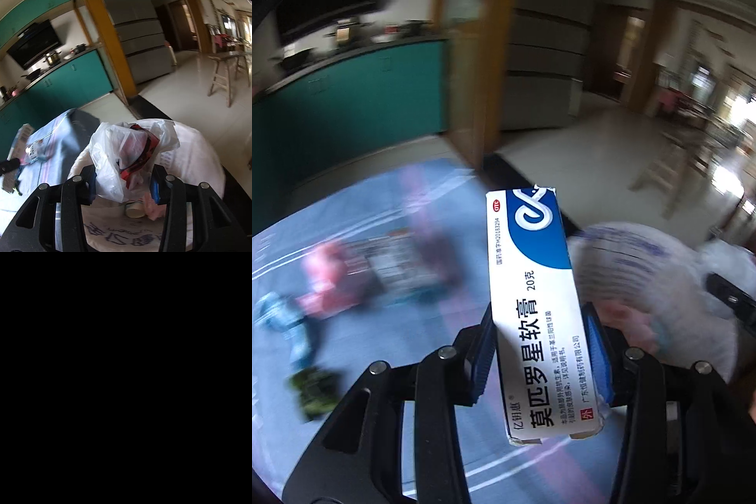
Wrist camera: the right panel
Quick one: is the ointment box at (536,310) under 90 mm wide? Yes
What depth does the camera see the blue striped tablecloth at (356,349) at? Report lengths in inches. 6.1 in
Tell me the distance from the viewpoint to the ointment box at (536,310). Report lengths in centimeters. 10.4 cm
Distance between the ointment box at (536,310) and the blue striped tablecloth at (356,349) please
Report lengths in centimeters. 18.6 cm
